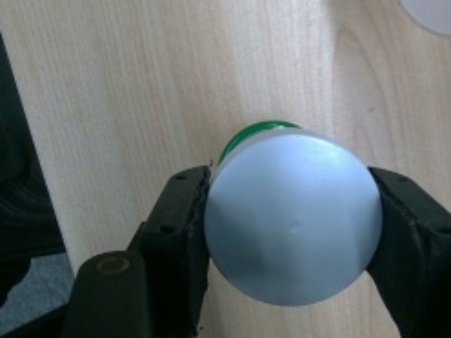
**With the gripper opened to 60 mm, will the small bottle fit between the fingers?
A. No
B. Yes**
B. Yes

